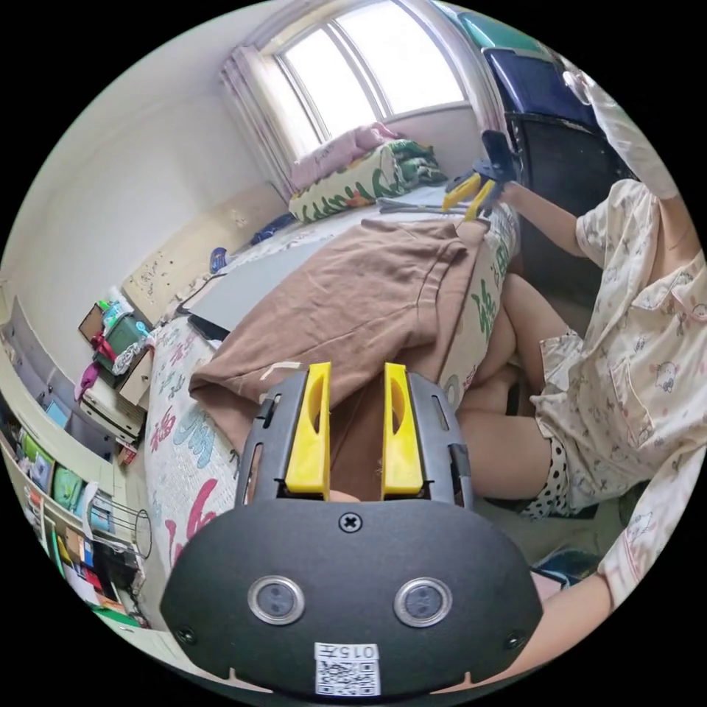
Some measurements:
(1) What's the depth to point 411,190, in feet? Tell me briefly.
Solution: Point 411,190 is at a depth of 5 ft.
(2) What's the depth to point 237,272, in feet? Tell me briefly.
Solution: Point 237,272 is at a depth of 5 ft.
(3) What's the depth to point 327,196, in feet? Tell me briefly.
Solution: Point 327,196 is at a depth of 6 ft.
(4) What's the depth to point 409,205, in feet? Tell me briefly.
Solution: Point 409,205 is at a depth of 3 ft.
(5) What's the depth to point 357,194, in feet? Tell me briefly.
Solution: Point 357,194 is at a depth of 5 ft.
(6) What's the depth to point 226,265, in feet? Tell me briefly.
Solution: Point 226,265 is at a depth of 9 ft.
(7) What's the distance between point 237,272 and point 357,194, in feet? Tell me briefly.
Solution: distance from point 237,272 to point 357,194 is roughly 4 ft
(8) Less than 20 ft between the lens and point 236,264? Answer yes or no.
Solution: yes
